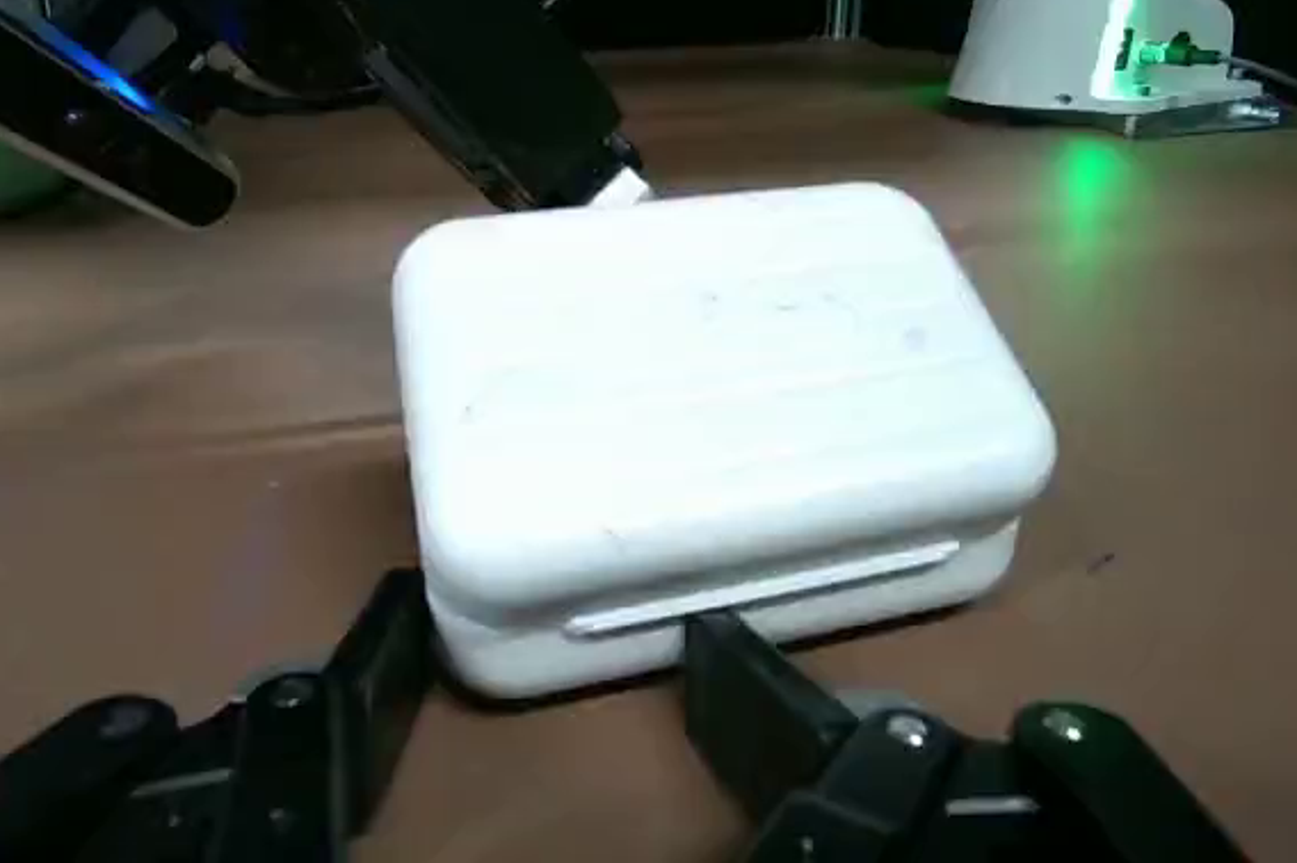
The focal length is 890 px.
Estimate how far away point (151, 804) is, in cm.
9.6
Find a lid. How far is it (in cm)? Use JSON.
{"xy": [665, 393], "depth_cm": 14.8}
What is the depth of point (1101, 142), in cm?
57.3
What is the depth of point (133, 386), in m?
0.266
